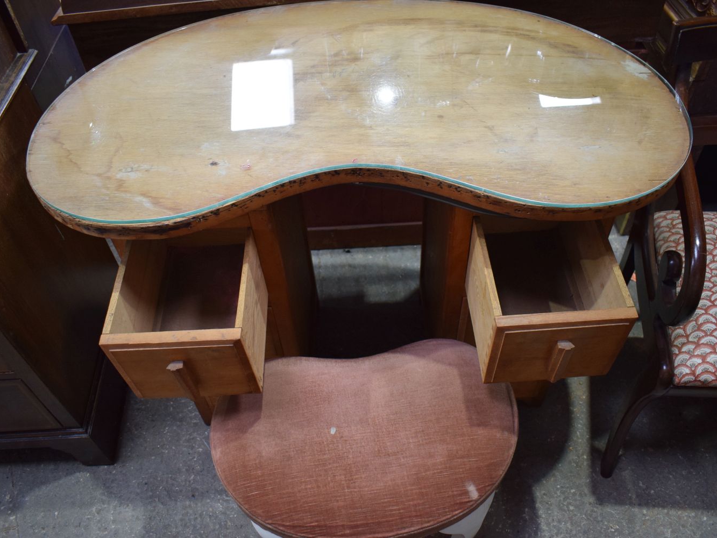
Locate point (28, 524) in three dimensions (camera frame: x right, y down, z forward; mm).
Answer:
(-821, 637, 1437)

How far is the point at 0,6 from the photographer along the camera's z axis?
3.86 ft

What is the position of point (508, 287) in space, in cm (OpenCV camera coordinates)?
(35, 4, 133)

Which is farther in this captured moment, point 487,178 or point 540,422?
point 540,422

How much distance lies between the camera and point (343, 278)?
1.94m

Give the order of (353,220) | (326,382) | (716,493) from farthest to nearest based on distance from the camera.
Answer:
(353,220)
(716,493)
(326,382)

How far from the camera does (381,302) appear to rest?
1.85 meters

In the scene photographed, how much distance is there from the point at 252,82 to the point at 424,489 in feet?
2.84

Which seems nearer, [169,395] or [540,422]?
[169,395]

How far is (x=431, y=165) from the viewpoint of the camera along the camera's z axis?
988 millimetres

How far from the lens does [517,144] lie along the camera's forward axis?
1.03 metres

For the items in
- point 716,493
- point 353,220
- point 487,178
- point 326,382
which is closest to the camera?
point 487,178

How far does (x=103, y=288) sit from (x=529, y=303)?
115 centimetres

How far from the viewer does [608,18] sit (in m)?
1.50

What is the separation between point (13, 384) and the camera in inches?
49.9

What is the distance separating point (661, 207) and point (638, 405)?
0.92 meters

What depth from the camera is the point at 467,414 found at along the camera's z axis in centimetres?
112

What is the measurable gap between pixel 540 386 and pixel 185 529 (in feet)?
3.14

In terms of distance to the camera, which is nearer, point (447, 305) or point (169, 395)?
point (169, 395)

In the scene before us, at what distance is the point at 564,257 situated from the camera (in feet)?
4.41

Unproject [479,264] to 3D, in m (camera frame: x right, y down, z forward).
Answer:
(0.24, -0.01, 1.11)

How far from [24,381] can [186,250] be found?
0.45 meters

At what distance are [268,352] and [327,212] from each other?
637 mm
